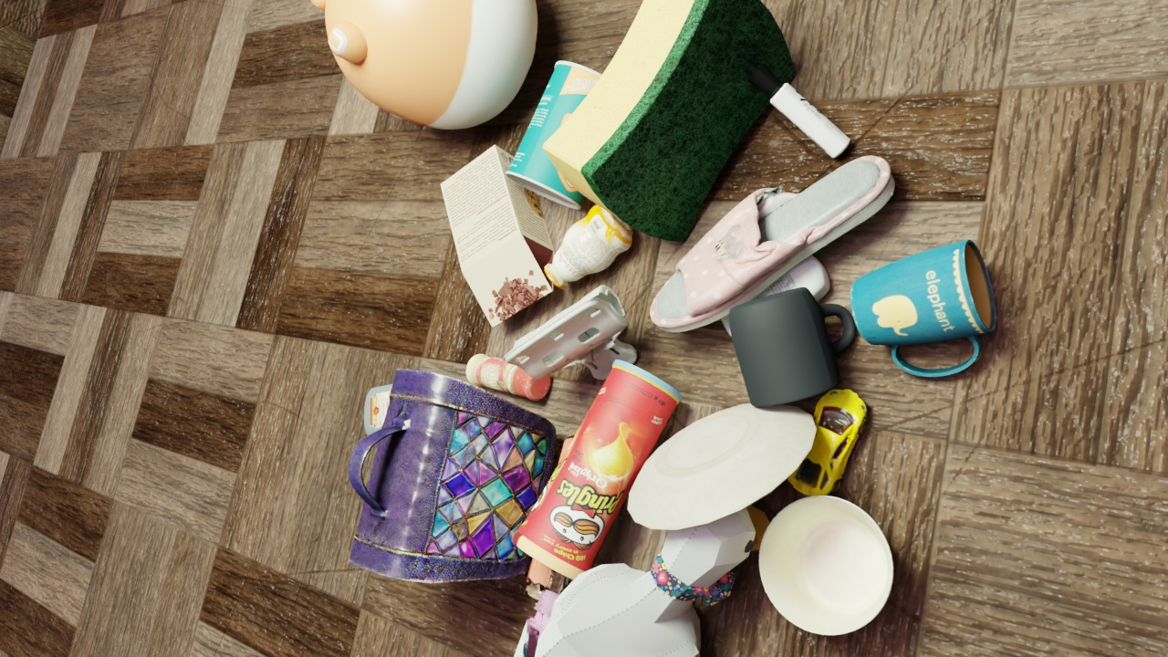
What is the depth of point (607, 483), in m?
0.817
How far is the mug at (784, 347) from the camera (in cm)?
78.7
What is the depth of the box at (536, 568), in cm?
91.8
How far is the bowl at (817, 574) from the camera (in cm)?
73.6
